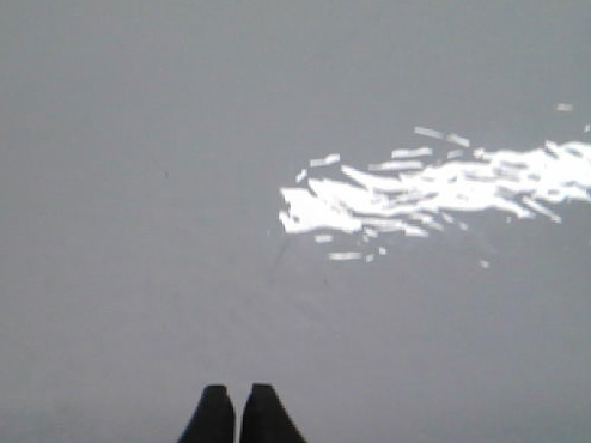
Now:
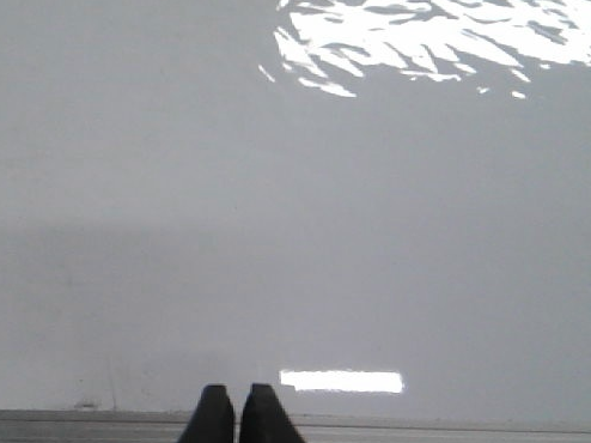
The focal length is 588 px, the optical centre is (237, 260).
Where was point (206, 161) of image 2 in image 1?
hidden
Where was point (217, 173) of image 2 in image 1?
hidden
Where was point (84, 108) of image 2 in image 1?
[100, 370]
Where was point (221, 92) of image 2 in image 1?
[215, 341]
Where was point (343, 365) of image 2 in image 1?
out of view
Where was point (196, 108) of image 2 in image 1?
[195, 357]
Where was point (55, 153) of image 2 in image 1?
[77, 413]
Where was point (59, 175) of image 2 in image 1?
[81, 433]
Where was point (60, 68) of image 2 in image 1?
[79, 339]
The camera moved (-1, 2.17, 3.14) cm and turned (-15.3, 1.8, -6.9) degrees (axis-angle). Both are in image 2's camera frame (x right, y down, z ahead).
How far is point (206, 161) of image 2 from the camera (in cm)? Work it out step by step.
In image 1: hidden, so can't triangulate
Depth by eye: about 17.6 cm
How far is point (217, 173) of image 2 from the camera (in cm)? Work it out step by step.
In image 1: hidden, so can't triangulate
Depth by eye: about 17.6 cm
